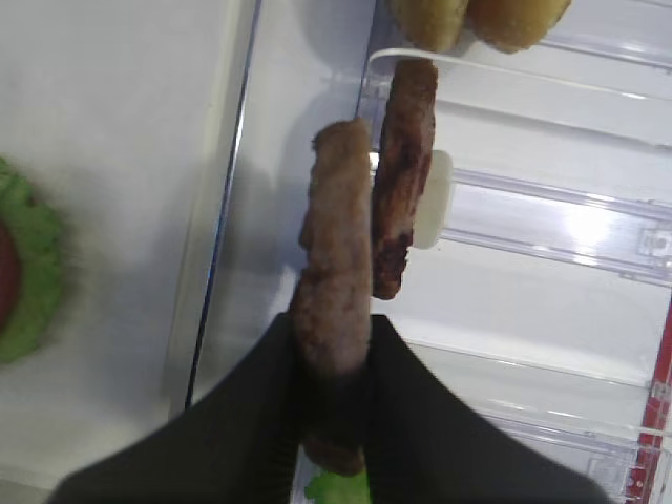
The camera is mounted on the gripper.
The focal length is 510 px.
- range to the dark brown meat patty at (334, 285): 4 in
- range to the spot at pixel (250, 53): 10 in
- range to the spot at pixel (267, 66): 10 in
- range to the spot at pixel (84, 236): 10 in
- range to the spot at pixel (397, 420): 3 in
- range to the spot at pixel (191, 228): 10 in
